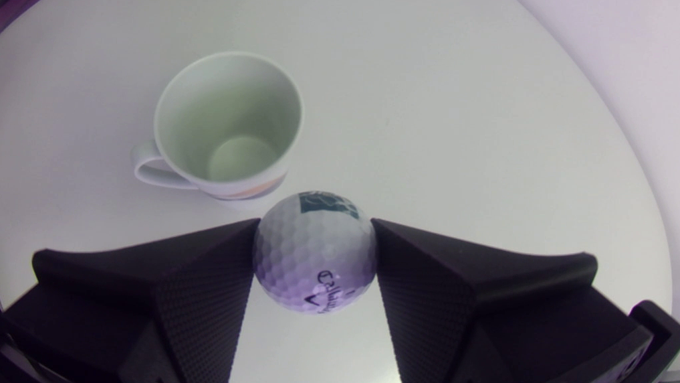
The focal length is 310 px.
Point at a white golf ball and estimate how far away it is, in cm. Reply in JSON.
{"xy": [314, 242], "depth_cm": 10.7}
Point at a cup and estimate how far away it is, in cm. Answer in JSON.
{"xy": [228, 115], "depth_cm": 21.5}
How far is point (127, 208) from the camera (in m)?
0.22
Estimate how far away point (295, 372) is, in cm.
18.5
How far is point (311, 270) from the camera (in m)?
0.10
